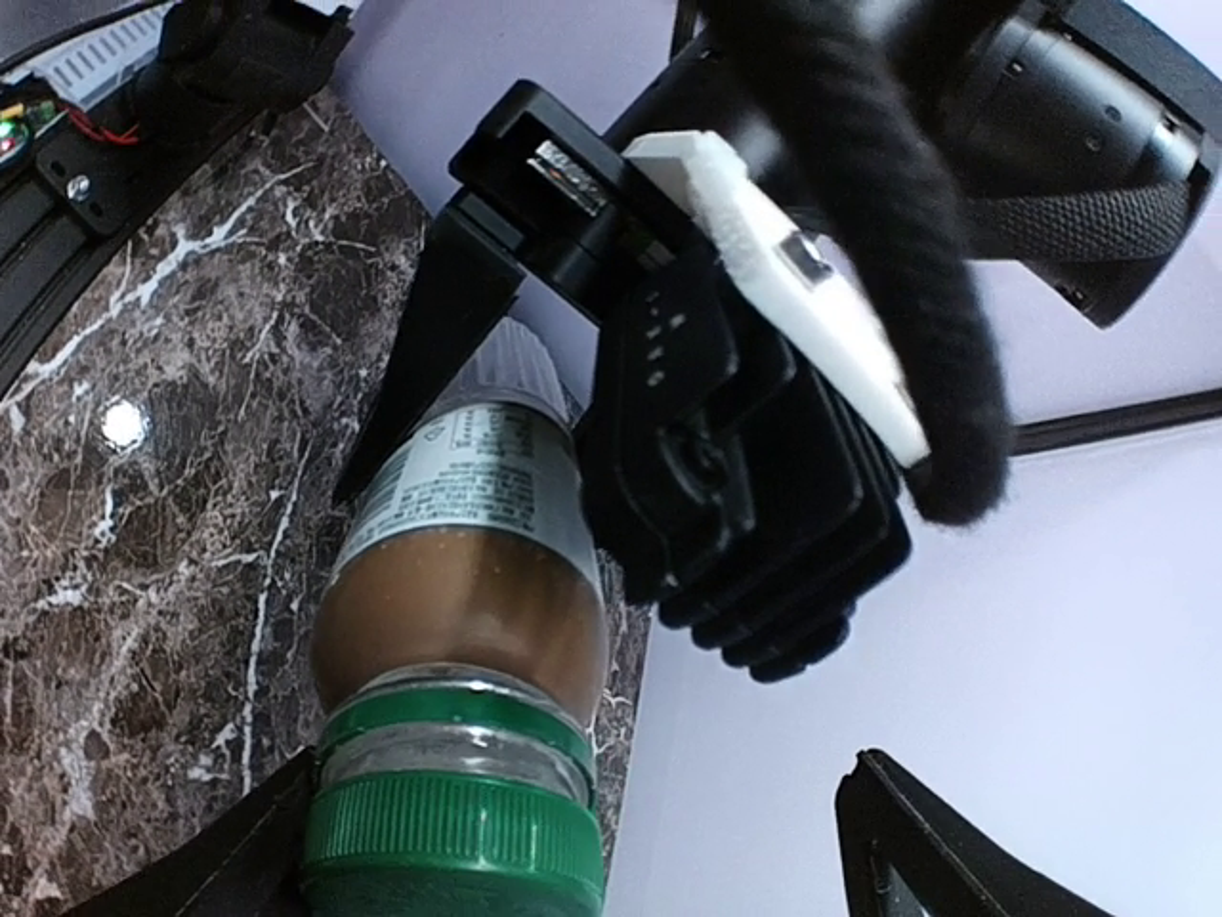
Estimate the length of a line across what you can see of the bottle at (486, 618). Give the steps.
Actual span ≈ 4.5 cm
Edge pixels: (320, 616), (604, 621)
Span in pixels = √((604 − 320)² + (621 − 616)²) = 284 px
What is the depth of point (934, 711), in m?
0.61
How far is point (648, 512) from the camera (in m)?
0.06
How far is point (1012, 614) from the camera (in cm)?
62.6
